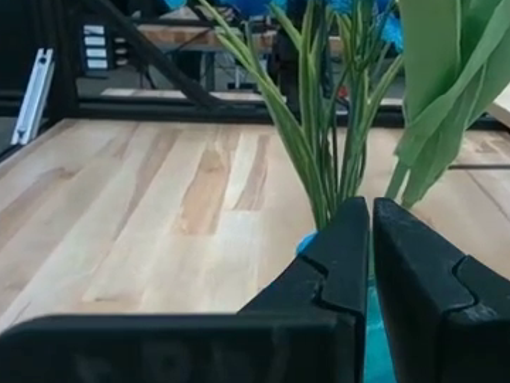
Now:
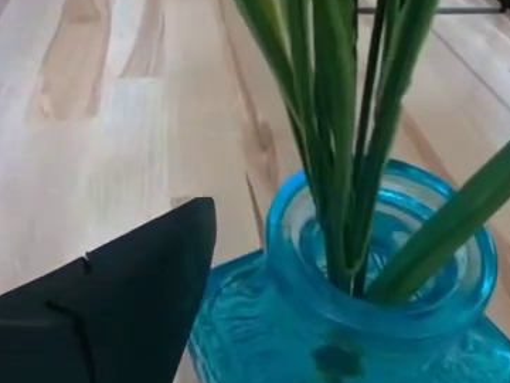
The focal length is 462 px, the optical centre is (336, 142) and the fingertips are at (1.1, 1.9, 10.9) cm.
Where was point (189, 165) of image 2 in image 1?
[272, 268]
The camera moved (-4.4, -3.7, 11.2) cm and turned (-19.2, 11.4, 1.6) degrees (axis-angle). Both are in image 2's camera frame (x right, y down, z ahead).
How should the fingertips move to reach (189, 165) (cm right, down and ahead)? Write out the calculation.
In image 1: (272, 268)
Lens distortion: small
Without the rotation = (272, 268) rotated by (19.2, -11.4, -1.6) degrees = (179, 115)
Shift in y = 115 − 165 = -50 px
Pixels from centre = 115 − 142 = -27 px
Depth = (focal length × move down − pixels from centre × move ahead) / shift = (462 × (-3.7) − (-27) × 11.2) / (-50) = (-1709.4 − (-302.4)) / (-50) = -1407 / (-50) = 28.1 cm
Right of the camera = (x − centre x) × depth / focal length = (189 − 336) × 28.1 / 462 = -8.9 cm
Down from the camera = (y − centre y) × depth / focal length = (165 − 142) × 28.1 / 462 = 1.4 cm
Offset = (right, down, depth) − fingertips = (-8.9, 1.4, 28.1) − (1.1, 1.9, 10.9) = (-10.0, -0.5, 17.2) cm
Between the fingers? no
